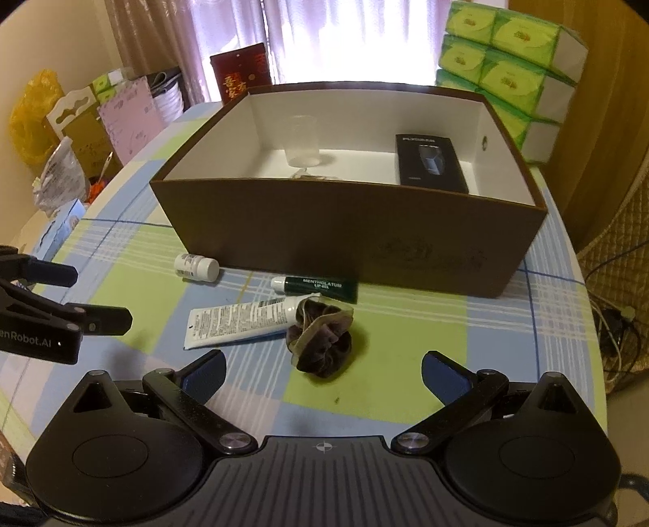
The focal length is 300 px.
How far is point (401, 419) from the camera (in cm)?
20.6
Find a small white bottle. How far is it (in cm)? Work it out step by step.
Location: (197, 268)
Opposite edges: (194, 280), (198, 255)
Size in pixels = √((198 - 194)² + (280 - 255)²) = 25 px
True size ≈ 2.6 cm
Distance from the camera = focal length × true size / size in pixels = 300 × 2.6 / 25 = 31.2 cm
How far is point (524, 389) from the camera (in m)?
0.07
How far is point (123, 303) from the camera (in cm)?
29.9
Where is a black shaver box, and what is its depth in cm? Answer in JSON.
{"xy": [426, 159], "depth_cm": 32.6}
